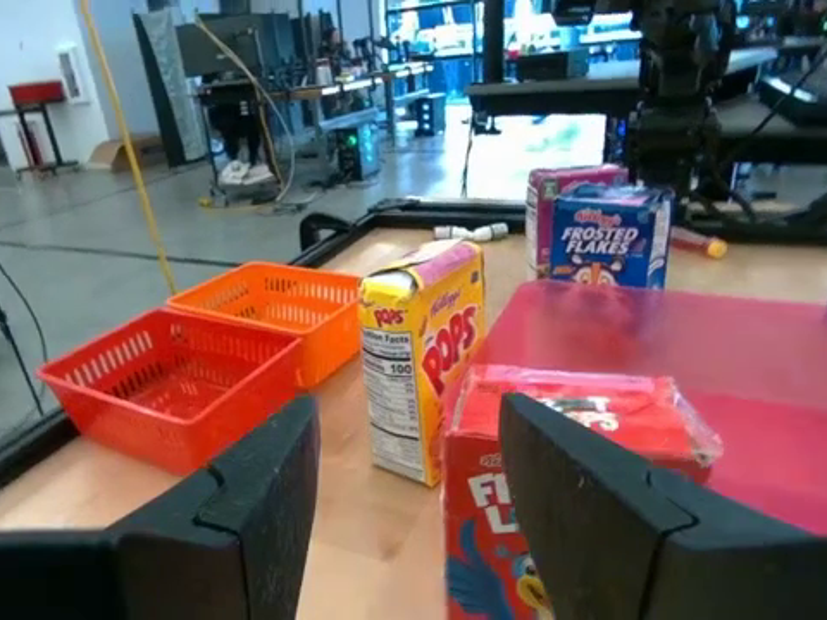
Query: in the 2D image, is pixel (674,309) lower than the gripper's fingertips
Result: no
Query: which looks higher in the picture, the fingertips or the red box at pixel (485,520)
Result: the fingertips
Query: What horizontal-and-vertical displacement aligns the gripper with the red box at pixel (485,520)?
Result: right by 3.2 centimetres, down by 7.0 centimetres
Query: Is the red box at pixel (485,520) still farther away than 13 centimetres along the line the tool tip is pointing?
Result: no
